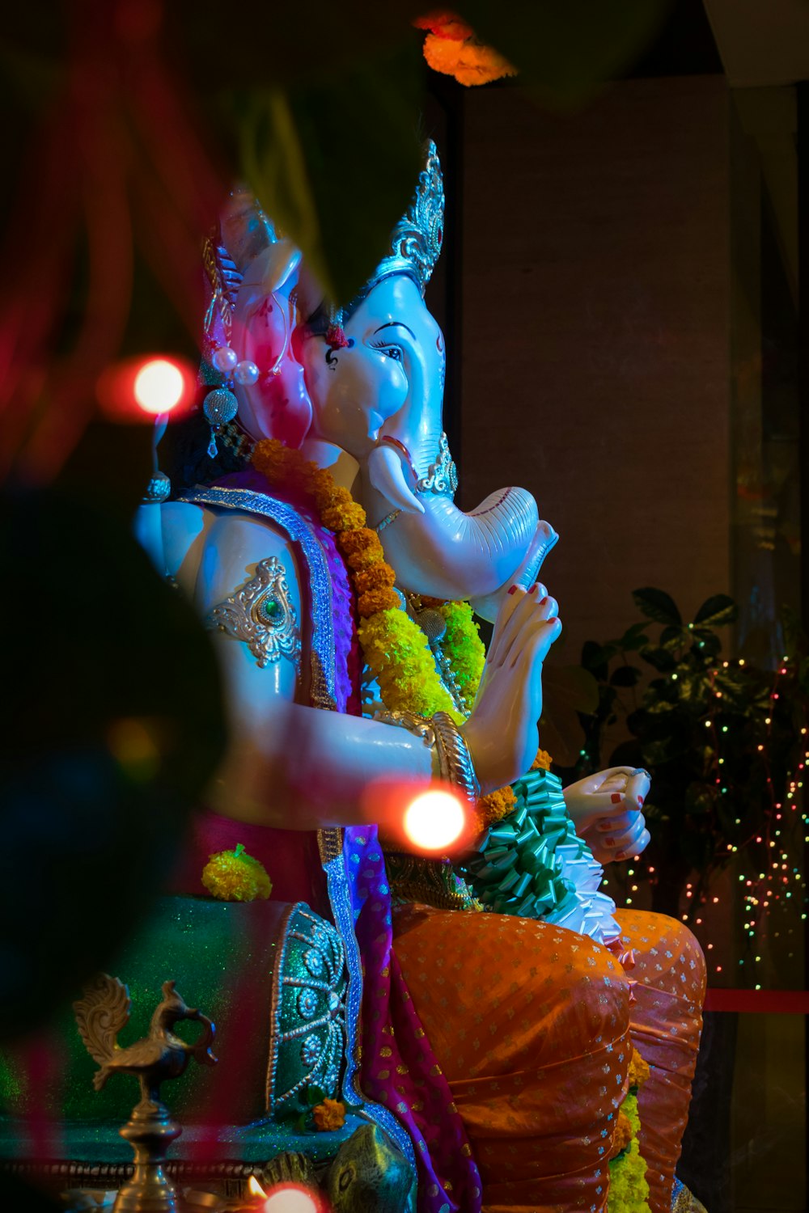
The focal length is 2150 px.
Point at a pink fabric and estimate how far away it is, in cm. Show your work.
Position in the image: (373, 929)
Opposite edges: (239, 475), (439, 1208)
Span in pixels = sqrt((439 - 239)^2 + (1208 - 475)^2) = 760 px
Actual span: about 62.9 cm
Distance from the camera = focal length * actual span / span in pixels = 2150 * 62.9 / 760 = 177.9 cm
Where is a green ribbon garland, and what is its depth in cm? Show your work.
Position in the image: (527, 853)
Opposite edges: (510, 912), (552, 774)
Span in pixels = sqrt((552 - 510)^2 + (912 - 774)^2) = 144 px
Actual span: about 13.3 cm
Distance from the camera = focal length * actual span / span in pixels = 2150 * 13.3 / 144 = 198.6 cm
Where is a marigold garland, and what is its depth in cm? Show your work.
Position in the image: (383, 609)
Opposite edges: (274, 438), (510, 809)
Span in pixels = sqrt((510 - 274)^2 + (809 - 438)^2) = 440 px
Actual span: about 38.7 cm
Distance from the camera = focal length * actual span / span in pixels = 2150 * 38.7 / 440 = 189.1 cm
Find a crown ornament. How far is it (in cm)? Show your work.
Position in the image: (415, 232)
Opposite edges: (351, 310), (437, 150)
Span in pixels = sqrt((437 - 351)^2 + (310 - 150)^2) = 182 px
Actual span: about 17.3 cm
Distance from the camera = focal length * actual span / span in pixels = 2150 * 17.3 / 182 = 204.4 cm
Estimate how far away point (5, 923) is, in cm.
82.0
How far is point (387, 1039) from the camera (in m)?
1.768
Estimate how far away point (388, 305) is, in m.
1.969
